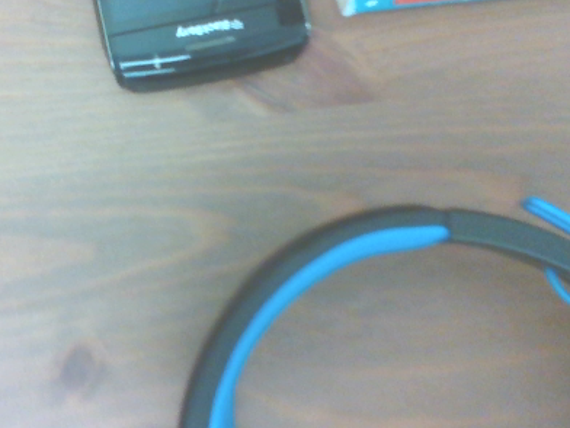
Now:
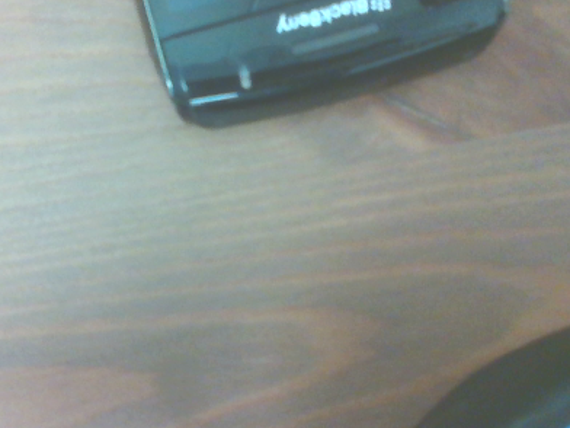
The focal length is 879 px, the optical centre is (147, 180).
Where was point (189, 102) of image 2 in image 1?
[123, 75]
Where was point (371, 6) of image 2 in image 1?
[231, 26]
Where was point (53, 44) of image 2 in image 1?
[44, 37]
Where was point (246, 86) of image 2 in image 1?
[157, 67]
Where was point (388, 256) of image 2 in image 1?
[241, 180]
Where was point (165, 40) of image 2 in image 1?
[111, 36]
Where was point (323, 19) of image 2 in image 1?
[203, 31]
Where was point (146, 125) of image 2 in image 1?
[98, 90]
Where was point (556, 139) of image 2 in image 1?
[344, 115]
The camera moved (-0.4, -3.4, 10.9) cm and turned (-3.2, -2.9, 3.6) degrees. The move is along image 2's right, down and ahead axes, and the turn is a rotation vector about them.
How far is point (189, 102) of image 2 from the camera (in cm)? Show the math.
Same point in image 1: (123, 75)
Lens distortion: small
Corrected for the turn = (123, 75) rotated by (3.2, 2.9, -3.6) degrees = (159, 25)
Shift in y = 25 - 102 = -77 px
Pixels from centre = 25 - 180 = -155 px
Depth = (focal length * move down - pixels from centre * move ahead) / shift = (879 * (-3.4) - (-155) * 10.9) / (-77) = (-2988.6 - (-1689.5)) / (-77) = -1299.1 / (-77) = 16.9 cm
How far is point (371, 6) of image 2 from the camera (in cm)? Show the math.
Same point in image 1: (231, 26)
Lens distortion: small
Corrected for the turn = (231, 26) rotated by (3.2, 2.9, -3.6) degrees = (266, -33)
Shift in x = 266 - 371 = -105 px
Pixels from centre = 266 - 147 = 119 px
Depth = (focal length * move right - pixels from centre * move ahead) / shift = (879 * (-0.4) - 119 * 10.9) / (-105) = (-351.6 - 1297.1) / (-105) = -1648.7 / (-105) = 15.7 cm
